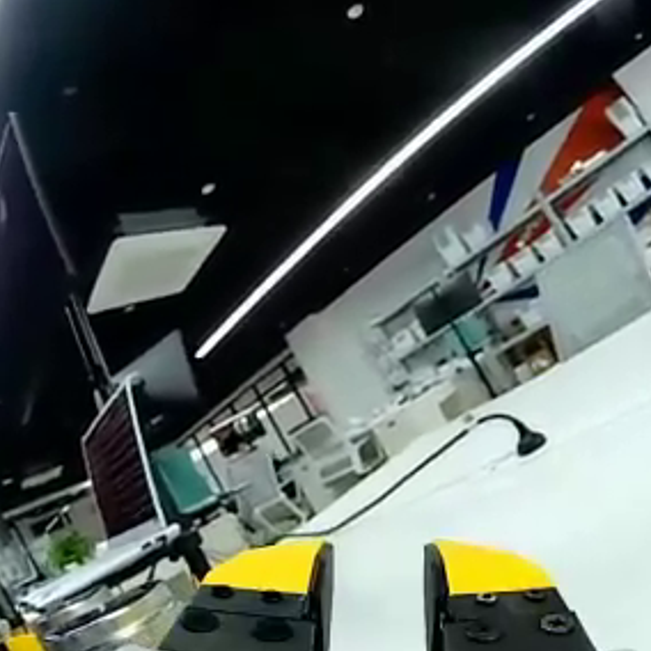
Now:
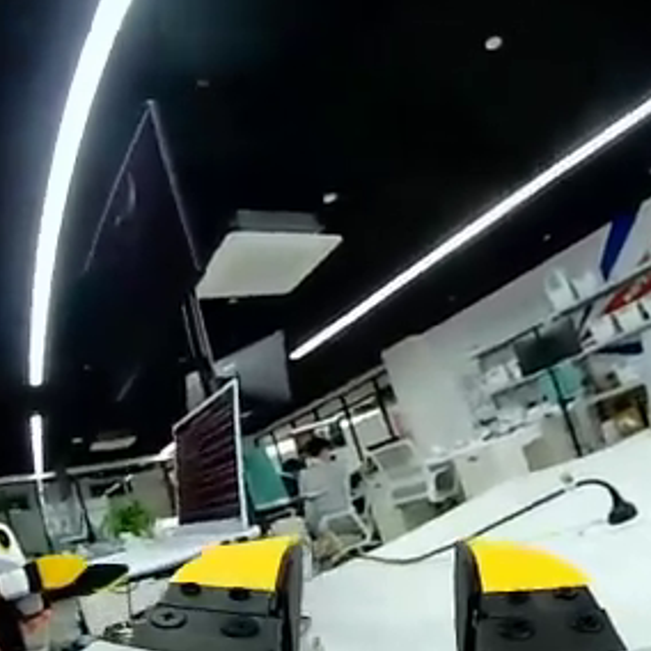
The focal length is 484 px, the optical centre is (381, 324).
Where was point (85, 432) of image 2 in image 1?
[13, 470]
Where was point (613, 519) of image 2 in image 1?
[522, 450]
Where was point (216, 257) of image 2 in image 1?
[105, 267]
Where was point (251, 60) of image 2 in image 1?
[114, 62]
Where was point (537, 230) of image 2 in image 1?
[421, 190]
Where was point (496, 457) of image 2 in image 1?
[413, 418]
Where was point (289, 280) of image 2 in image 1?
[181, 278]
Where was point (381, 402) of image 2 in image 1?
[293, 385]
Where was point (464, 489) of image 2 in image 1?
[387, 454]
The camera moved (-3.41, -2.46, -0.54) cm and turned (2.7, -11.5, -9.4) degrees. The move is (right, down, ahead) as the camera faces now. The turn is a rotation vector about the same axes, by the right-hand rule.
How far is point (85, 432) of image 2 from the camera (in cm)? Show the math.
Match in image 1: (13, 470)
Lens distortion: too large to triangulate
Depth ≈ 500.9 cm
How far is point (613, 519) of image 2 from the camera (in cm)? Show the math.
Match in image 1: (522, 450)
Lens distortion: too large to triangulate
Depth ≈ 48.6 cm
